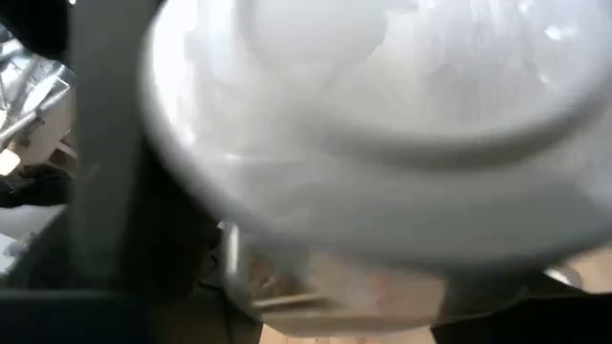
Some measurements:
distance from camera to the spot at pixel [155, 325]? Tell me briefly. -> Approximately 3.7 cm.
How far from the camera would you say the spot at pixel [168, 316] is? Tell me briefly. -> 4.0 cm, roughly.
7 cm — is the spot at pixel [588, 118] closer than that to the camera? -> Yes
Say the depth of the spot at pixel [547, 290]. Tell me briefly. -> About 5.7 cm.
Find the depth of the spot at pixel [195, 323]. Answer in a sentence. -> That's 4.8 cm.
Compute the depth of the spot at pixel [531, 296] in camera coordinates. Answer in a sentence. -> I'd estimate 5.5 cm.
